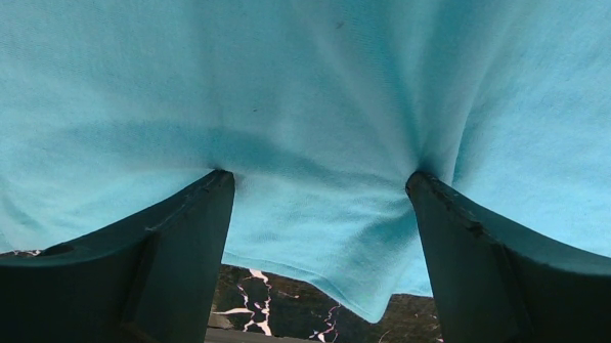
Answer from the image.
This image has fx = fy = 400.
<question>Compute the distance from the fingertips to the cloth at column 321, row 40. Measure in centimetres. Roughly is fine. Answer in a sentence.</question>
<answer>The cloth is located 6 cm from the end effector's fingertips.</answer>
